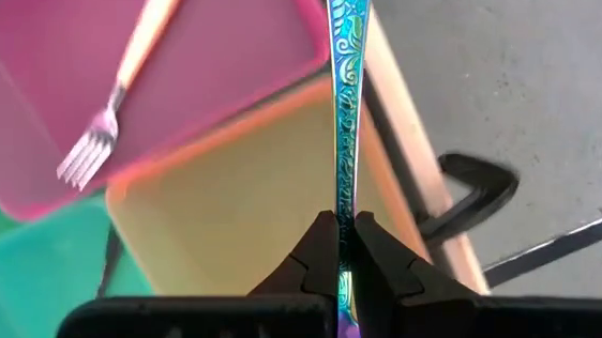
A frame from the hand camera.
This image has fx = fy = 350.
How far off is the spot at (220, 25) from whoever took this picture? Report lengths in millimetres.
Maybe 277mm.
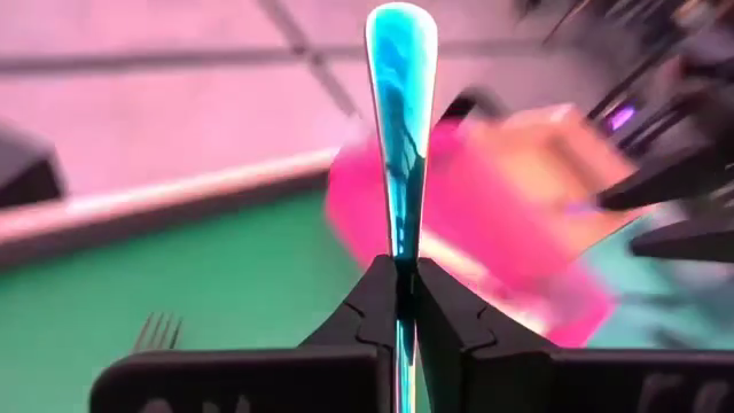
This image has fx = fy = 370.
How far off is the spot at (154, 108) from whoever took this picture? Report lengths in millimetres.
Maybe 1430mm.
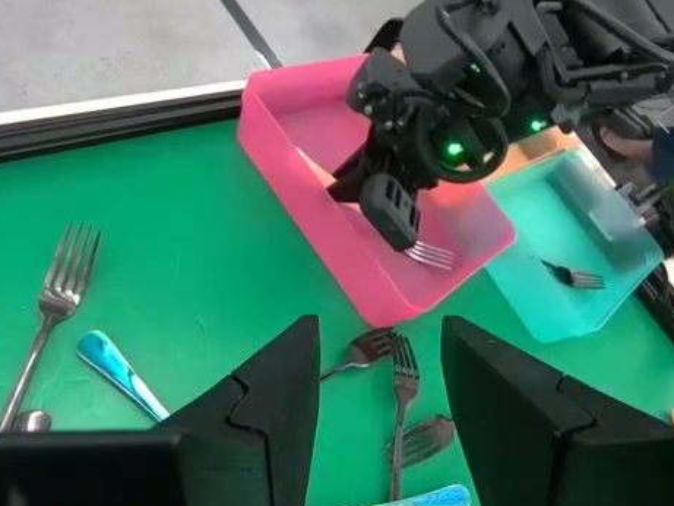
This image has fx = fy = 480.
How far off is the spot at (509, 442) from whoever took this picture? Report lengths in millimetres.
Maybe 73mm.
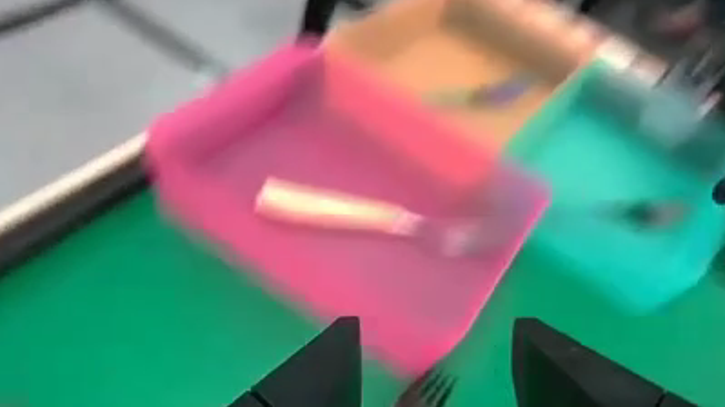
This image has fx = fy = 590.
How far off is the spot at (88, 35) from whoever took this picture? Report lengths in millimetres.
Maybe 1880mm.
